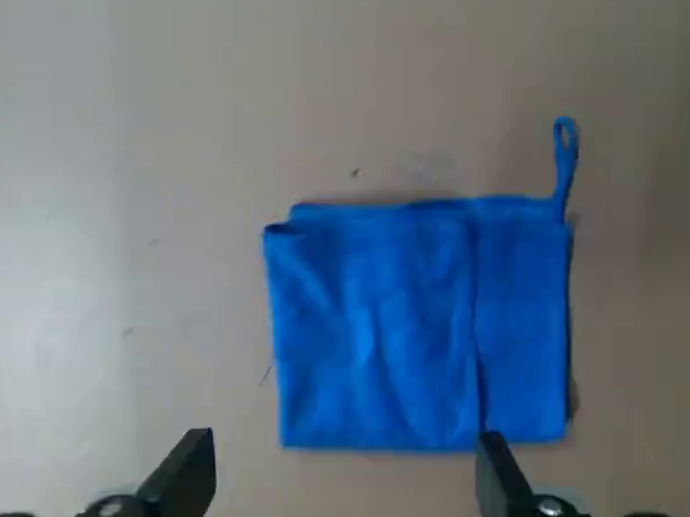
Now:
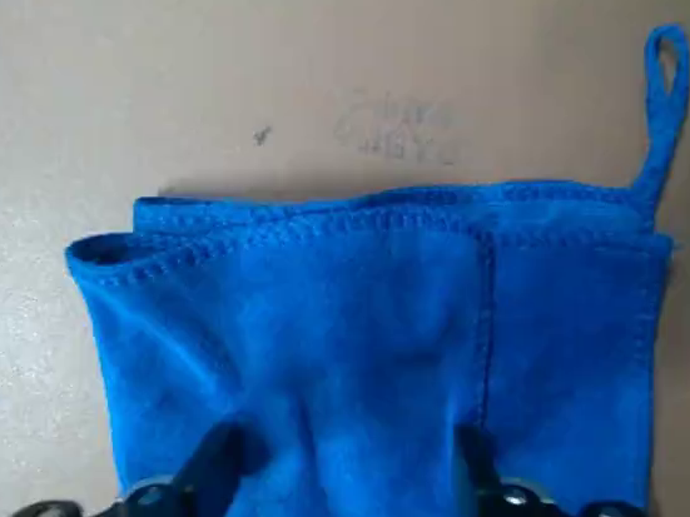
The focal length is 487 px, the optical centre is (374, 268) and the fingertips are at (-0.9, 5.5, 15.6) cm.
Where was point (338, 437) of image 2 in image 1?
[394, 331]
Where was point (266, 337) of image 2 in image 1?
[358, 276]
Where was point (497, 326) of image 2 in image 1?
[479, 269]
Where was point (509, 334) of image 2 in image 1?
[485, 276]
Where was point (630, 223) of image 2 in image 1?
[549, 217]
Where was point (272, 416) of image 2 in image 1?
[358, 319]
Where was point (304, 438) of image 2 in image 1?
[375, 332]
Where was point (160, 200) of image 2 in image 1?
[305, 205]
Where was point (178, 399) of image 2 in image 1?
[310, 310]
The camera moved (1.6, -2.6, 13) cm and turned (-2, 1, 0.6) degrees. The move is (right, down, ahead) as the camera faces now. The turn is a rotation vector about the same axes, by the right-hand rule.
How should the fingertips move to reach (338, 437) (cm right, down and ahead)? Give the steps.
Match in image 1: (394, 331)
Lens distortion: small
With the camera's turn undone = (394, 331) rotated by (2, -1, -0.6) degrees = (386, 314)
Parallax in y = 314 - 437 = -123 px
Pixels from centre = 314 - 268 = 46 px
Depth = (focal length * move down - pixels from centre * move ahead) / parallax = (487 * (-2.6) - 46 * 13) / (-123) = (-1266.2 - 598) / (-123) = -1864.2 / (-123) = 15.2 cm
Right of the camera = (x - centre x) * depth / focal length = (338 - 374) * 15.2 / 487 = -1.1 cm
Down from the camera = (y - centre y) * depth / focal length = (437 - 268) * 15.2 / 487 = 5.3 cm
Offset = (right, down, depth) - fingertips = (-1.1, 5.3, 15.2) - (-0.9, 5.5, 15.6) = (-0.2, -0.2, -0.4) cm
Between the fingers? yes
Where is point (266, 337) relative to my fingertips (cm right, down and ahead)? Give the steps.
Match in image 1: (358, 276)
Lens distortion: small
With the camera's turn undone = (358, 276) rotated by (2, -1, -0.6) degrees = (349, 259)
Parallax in x = 349 - 266 = 83 px
Pixels from centre = 349 - 374 = -25 px
Depth = (focal length * move right - pixels from centre * move ahead) / parallax = (487 * 1.6 - (-25) * 13) / 83 = (779.2 - (-325)) / 83 = 1104.2 / 83 = 13.3 cm
Right of the camera = (x - centre x) * depth / focal length = (266 - 374) * 13.3 / 487 = -2.9 cm
Down from the camera = (y - centre y) * depth / focal length = (337 - 268) * 13.3 / 487 = 1.9 cm
Offset = (right, down, depth) - fingertips = (-2.9, 1.9, 13.3) - (-0.9, 5.5, 15.6) = (-2.0, -3.6, -2.3) cm
Between the fingers? no
